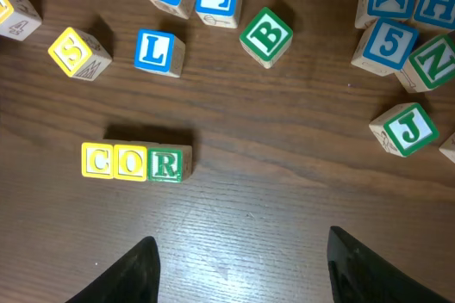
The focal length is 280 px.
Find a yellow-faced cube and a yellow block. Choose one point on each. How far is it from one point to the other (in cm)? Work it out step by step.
Yellow-faced cube: pixel (131, 154), depth ≈ 23.4 cm
Yellow block: pixel (70, 52), depth ≈ 22.9 cm
Difference across the image ≈ 9.8 cm
Depth difference = 23.4 − 22.9 = 0.5 cm
Straight-line distance = √(difference across the image² + depth difference²) = √(9.8² + 0.5²) = 9.8 cm
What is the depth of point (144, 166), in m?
0.233
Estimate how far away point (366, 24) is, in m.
0.212
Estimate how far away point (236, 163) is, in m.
0.254
